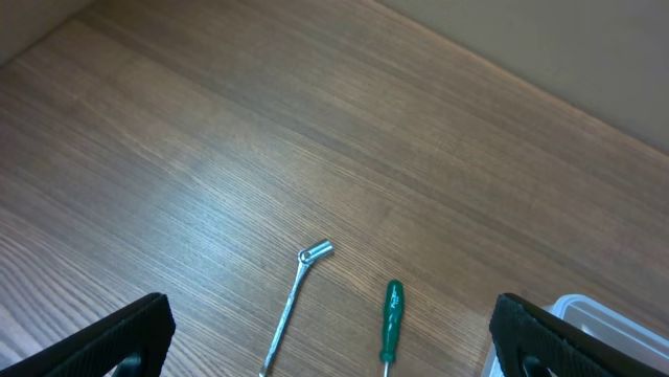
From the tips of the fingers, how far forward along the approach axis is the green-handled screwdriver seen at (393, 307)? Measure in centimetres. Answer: 17.3cm.
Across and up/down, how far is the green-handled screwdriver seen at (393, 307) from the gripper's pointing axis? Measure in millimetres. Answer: 57mm right, 173mm down.
